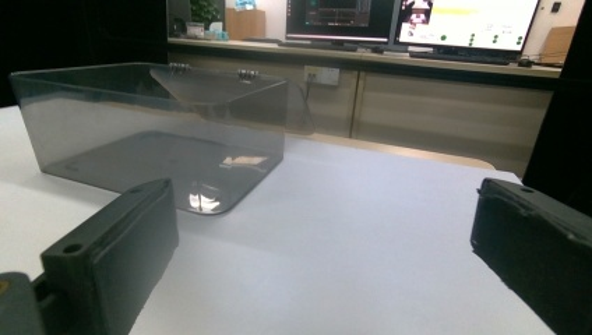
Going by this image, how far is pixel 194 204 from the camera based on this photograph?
0.261 metres

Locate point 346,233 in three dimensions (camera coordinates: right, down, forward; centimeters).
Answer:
(4.2, 5.5, 24.9)

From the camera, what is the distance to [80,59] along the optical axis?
4.539 ft

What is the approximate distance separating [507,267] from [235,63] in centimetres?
165.3

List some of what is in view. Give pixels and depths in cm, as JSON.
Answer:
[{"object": "monitors", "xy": [411, 20], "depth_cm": 156.0}]

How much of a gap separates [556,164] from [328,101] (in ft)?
3.077

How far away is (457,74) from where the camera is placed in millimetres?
1023

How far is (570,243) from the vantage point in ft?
0.201

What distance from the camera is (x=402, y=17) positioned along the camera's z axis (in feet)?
5.152

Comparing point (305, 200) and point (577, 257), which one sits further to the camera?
point (305, 200)

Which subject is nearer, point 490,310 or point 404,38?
point 490,310

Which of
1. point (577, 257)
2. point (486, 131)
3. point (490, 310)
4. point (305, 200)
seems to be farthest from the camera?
point (486, 131)

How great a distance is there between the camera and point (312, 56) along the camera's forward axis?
1.429m

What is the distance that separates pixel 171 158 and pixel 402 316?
0.205m

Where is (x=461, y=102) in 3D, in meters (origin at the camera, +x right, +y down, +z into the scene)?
(0.757, -0.293, 1.377)

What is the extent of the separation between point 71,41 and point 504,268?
1.734 meters

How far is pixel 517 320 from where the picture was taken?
18.1 cm

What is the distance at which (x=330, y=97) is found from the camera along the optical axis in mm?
1515
